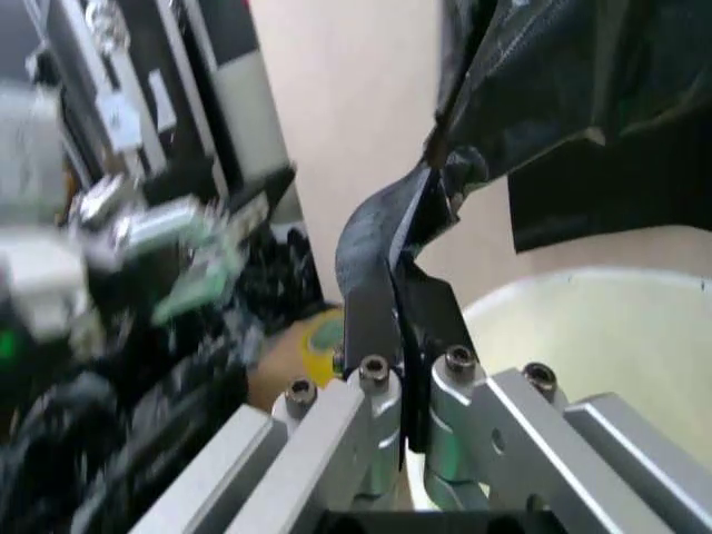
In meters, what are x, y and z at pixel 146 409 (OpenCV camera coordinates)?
(-0.346, 0.181, 0.610)

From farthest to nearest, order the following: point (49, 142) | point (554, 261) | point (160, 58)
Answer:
point (160, 58), point (554, 261), point (49, 142)

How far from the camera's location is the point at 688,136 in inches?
14.35

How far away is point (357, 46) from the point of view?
578 mm

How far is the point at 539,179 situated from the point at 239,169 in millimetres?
974

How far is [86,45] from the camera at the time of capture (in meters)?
0.868

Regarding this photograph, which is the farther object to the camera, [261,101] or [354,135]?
[261,101]

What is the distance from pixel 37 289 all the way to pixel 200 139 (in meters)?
0.998

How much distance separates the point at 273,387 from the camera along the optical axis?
2.241 feet

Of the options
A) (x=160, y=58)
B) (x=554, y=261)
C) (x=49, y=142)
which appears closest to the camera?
(x=49, y=142)

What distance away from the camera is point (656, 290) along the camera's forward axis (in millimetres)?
282

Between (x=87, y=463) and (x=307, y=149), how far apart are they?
0.581 m

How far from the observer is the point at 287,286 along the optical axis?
39.49 inches

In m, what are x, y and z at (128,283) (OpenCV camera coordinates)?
(-0.113, 0.006, 0.183)

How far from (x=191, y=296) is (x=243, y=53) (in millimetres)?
1007

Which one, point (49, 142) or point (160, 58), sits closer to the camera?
point (49, 142)

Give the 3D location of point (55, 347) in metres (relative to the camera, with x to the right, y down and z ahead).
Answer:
(-0.142, 0.029, 0.173)

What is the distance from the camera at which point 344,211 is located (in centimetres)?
73.4

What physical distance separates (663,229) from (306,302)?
749mm

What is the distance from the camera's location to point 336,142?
67.9cm

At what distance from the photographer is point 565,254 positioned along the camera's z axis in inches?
19.72

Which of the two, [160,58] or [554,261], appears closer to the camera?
[554,261]

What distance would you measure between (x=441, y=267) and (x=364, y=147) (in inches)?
8.25
